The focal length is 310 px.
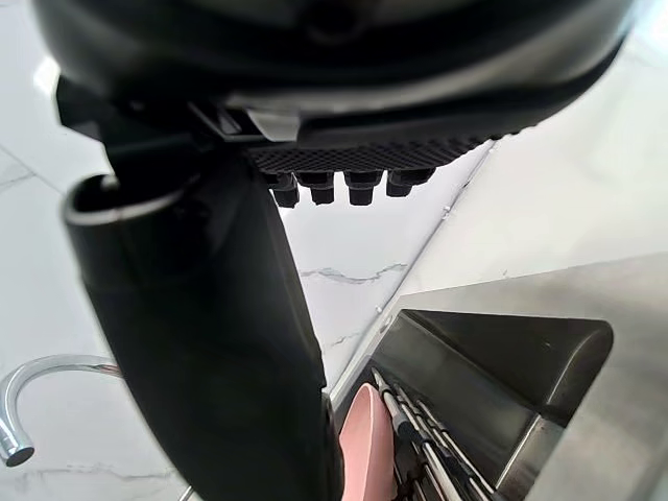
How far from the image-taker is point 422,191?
0.556 m

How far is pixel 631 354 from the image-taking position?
0.261 feet

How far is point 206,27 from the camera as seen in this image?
0.042m

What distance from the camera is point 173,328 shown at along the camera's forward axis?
0.052 m

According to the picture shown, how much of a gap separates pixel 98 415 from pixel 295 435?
607mm

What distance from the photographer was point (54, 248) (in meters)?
0.512

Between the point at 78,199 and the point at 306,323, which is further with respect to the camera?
the point at 306,323

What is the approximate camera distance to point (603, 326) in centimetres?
9.4

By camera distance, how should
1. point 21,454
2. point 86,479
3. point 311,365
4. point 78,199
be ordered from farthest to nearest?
point 86,479 → point 21,454 → point 311,365 → point 78,199

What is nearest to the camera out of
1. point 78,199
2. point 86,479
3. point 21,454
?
point 78,199

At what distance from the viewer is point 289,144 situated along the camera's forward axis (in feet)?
0.202

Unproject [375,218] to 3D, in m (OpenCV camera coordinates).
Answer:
(0.065, -0.061, 0.550)

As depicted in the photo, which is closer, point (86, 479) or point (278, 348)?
point (278, 348)

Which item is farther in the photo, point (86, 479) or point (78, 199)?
point (86, 479)

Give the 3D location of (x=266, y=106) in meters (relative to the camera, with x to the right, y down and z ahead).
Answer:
(-0.012, -0.024, 0.053)

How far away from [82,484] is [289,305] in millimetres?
671

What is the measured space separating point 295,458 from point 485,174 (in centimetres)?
53.1

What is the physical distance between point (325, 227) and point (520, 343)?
16.29 inches

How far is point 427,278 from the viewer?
1.598ft

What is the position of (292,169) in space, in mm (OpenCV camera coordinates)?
(-12, -22, 82)

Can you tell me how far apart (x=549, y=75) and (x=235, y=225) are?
0.184ft

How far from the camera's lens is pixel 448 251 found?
0.480 m

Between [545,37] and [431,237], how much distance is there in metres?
0.521
